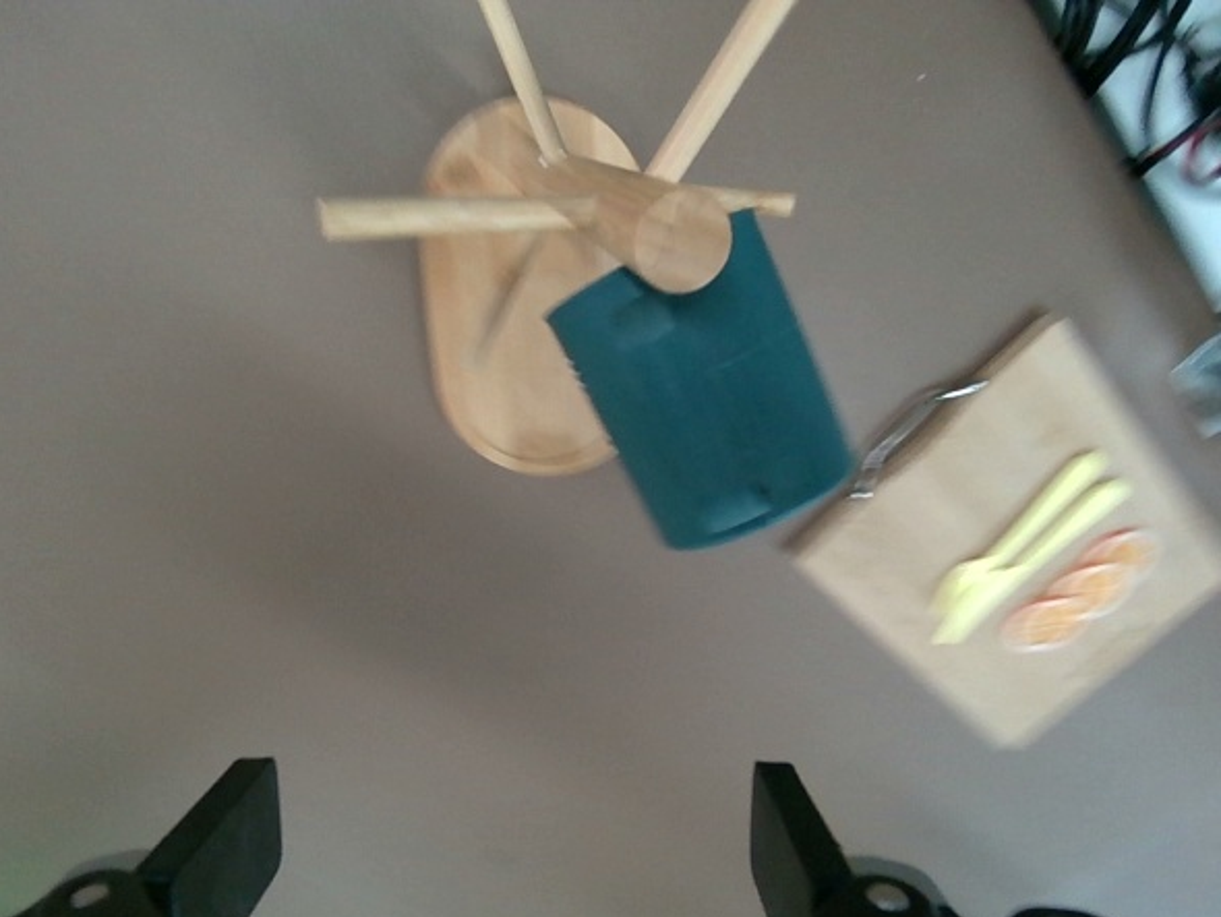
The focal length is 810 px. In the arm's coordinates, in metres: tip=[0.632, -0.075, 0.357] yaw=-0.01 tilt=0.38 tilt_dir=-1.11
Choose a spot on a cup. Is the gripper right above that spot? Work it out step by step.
Cup: pixel (715, 404)
Where the gripper would land: (440, 374)
Gap right in the picture ≈ 0.074 m
Gap up in the picture ≈ 0.053 m (measured in the arm's xy plane; from this camera angle, the point appears below the landing spot)
Picture right, in the arm's axes = (cos(yaw), sin(yaw)) = (cos(-0.01), sin(-0.01)) = (1.000, -0.010)
Picture up, in the arm's axes = (-sin(yaw), cos(yaw)) = (0.010, 1.000)
Move = gap right × picture right + gap up × picture up = 0.074 × (1.000, -0.010) + 0.053 × (0.010, 1.000) = (0.075, 0.052) m
Target = tip + move = (0.632, -0.075) + (0.075, 0.052) = (0.707, -0.023) m
Length of the move = √(0.075² + 0.052²) = 0.091 m
Lined up (within 0.02 m)? 0.091 ≥ 0.02, so no
